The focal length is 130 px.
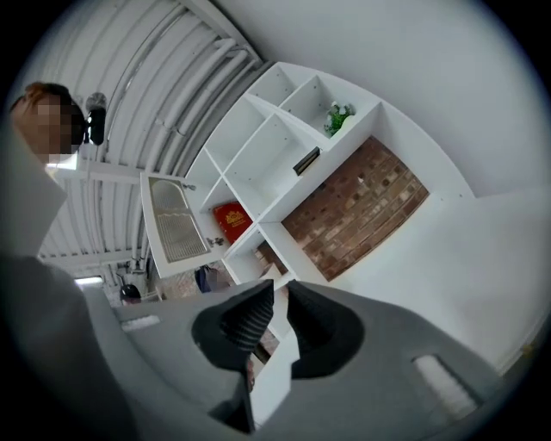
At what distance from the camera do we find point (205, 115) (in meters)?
1.036

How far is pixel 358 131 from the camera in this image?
429mm

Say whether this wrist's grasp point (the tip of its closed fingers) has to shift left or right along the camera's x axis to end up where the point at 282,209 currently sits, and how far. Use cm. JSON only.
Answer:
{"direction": "right", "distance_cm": 3.4}

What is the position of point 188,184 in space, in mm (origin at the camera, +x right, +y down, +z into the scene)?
(-640, -238, 817)

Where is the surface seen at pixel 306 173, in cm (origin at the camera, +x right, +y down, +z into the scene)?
(10.7, -16.4, 46.2)

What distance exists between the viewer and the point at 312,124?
0.682 meters

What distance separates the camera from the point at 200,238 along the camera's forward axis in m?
0.623

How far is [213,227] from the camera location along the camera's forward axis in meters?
0.739

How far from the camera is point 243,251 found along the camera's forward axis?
69.9 centimetres

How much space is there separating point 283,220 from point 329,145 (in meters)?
0.527

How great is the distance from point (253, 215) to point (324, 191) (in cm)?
43.6

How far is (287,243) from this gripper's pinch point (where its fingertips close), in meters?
0.525

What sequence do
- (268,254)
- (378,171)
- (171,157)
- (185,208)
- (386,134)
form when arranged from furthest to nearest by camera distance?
(171,157)
(268,254)
(185,208)
(378,171)
(386,134)

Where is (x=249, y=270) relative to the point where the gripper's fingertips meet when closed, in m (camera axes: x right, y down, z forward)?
(-0.150, 0.246, 0.590)

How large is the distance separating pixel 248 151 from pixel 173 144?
110.0 cm

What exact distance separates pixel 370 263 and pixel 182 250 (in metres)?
0.894

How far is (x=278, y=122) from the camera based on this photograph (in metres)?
0.573

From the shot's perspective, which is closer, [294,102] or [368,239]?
[294,102]

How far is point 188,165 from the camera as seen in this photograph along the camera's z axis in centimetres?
137.6

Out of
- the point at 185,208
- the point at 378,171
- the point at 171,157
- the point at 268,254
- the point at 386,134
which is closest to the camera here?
the point at 386,134

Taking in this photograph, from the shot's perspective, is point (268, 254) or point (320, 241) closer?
point (320, 241)

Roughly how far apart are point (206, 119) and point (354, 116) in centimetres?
138.5

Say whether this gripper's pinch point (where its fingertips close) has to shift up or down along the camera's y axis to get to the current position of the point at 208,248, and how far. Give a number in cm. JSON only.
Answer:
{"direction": "down", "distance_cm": 10.6}

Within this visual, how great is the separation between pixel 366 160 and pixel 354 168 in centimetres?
8.6

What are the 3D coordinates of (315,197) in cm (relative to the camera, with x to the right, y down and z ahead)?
(22.8, -12.0, 75.1)

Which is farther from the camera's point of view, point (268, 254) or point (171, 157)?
point (171, 157)

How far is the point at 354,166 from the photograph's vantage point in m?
0.650
